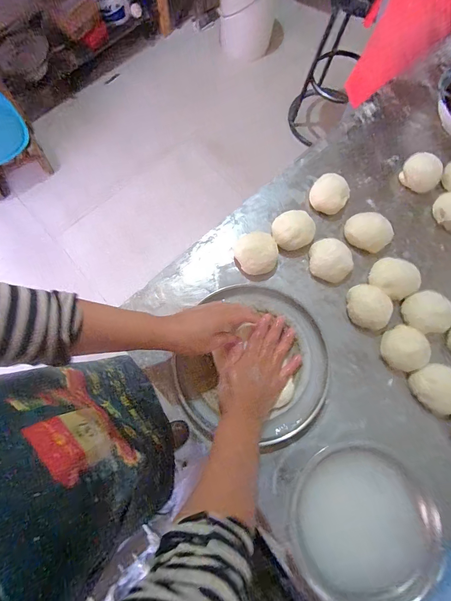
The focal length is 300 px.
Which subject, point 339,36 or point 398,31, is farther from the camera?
point 339,36

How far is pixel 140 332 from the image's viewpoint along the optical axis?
0.375m

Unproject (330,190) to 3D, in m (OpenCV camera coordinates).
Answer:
(0.186, -0.196, 0.545)

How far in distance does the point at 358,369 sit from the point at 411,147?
46.9 centimetres

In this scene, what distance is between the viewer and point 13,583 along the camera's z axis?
6.68 inches

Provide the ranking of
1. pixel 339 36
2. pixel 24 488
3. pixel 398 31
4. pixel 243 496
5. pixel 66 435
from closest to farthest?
pixel 24 488
pixel 66 435
pixel 243 496
pixel 398 31
pixel 339 36

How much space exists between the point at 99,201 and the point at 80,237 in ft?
0.686

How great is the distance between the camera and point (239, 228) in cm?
55.0

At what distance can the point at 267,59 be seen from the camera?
1821mm

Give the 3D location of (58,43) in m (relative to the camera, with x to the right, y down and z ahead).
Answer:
(-0.831, -1.281, 1.461)

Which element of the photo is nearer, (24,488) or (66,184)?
(24,488)

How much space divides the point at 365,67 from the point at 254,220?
864 mm

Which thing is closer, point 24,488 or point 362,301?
point 24,488

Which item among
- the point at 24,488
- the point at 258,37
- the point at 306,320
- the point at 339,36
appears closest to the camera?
the point at 24,488

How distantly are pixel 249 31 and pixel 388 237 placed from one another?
6.709ft

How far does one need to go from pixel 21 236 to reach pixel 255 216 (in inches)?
52.82

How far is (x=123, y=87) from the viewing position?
1.741m

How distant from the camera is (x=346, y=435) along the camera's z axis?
1.535 feet

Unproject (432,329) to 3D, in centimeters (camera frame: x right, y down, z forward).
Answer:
(33.1, 4.7, 50.0)

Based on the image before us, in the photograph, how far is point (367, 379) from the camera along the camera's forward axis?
495 millimetres

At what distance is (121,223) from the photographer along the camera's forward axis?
1.491m

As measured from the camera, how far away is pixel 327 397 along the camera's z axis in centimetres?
48.4

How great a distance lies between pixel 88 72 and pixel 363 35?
1404 mm
